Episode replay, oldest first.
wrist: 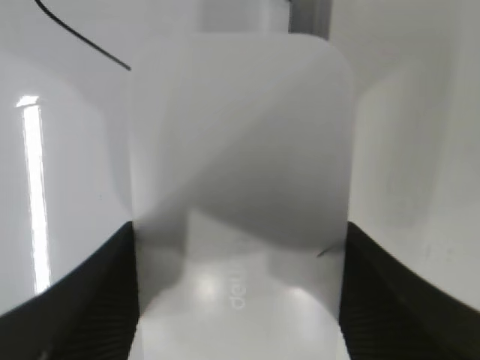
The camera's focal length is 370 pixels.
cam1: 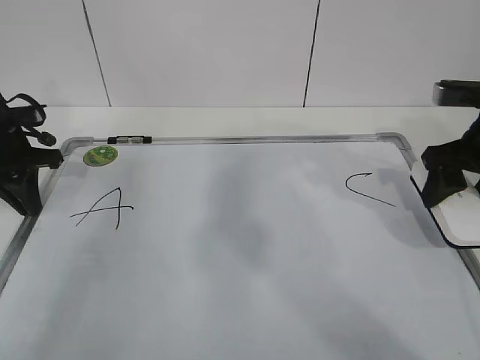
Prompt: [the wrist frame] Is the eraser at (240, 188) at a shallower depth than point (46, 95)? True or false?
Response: true

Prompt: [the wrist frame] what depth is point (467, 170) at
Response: Estimated at 18.2 cm.

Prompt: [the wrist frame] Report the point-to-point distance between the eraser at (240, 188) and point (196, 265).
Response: It comes to 2.7 cm.

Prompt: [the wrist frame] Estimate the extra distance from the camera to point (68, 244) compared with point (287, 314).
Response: Roughly 9.8 cm.

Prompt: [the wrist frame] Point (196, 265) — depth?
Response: Maybe 10.6 cm.

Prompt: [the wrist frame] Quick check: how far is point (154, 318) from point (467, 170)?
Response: I get 16.0 cm.

